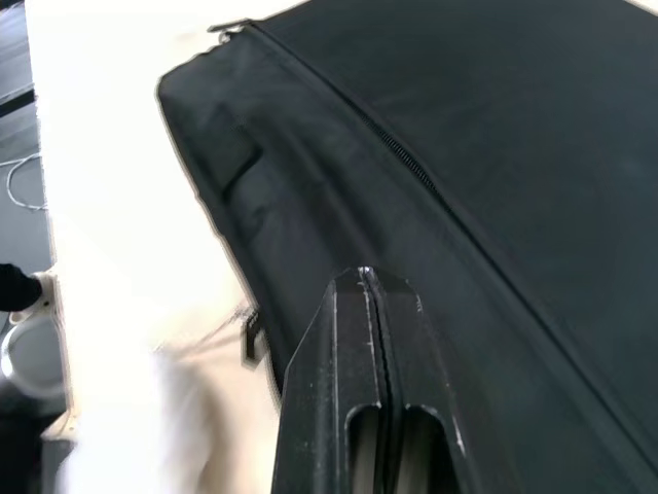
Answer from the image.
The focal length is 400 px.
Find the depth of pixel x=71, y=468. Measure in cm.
approximately 16.3 centimeters
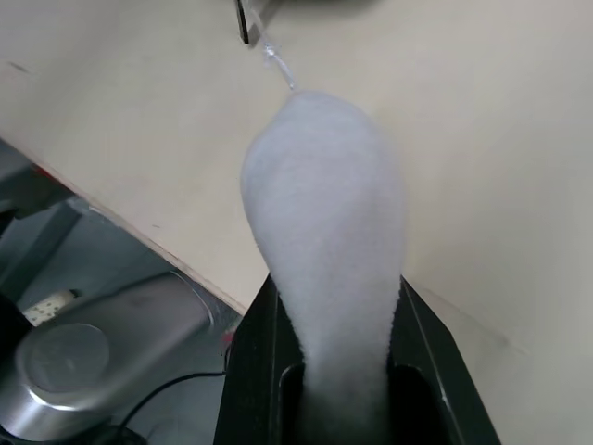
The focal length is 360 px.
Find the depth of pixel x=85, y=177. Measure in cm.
approximately 13.5 centimeters
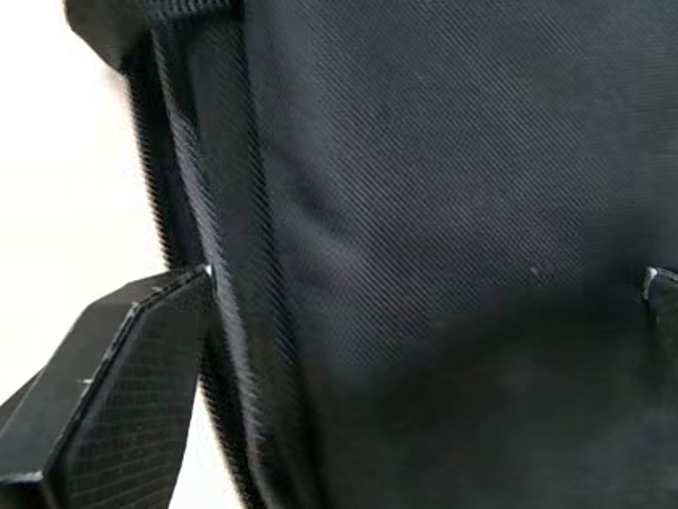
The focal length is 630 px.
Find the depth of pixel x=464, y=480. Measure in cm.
approximately 10.4 centimeters
